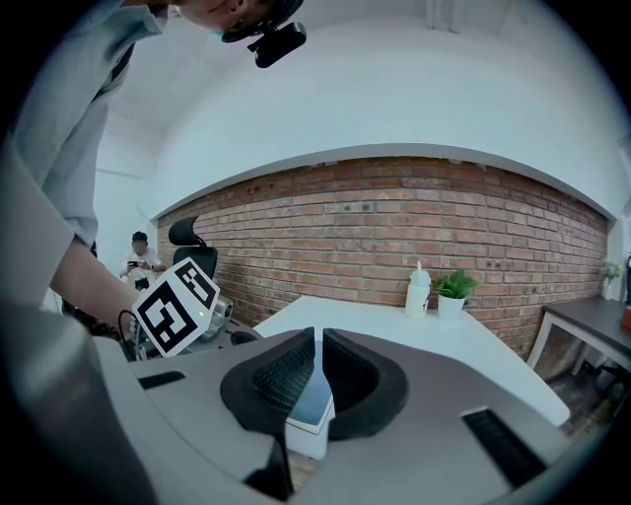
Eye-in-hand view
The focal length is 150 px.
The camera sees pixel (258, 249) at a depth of 90.7cm.
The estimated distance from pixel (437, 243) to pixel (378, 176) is 41.8cm.
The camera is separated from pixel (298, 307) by 65.4cm.
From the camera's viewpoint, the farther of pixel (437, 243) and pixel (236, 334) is pixel (437, 243).
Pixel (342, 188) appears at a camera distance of 70.5cm.
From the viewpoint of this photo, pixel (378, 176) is 64.1cm away.
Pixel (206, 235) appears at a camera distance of 114.2cm.
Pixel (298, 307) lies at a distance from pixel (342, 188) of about 61.3cm.
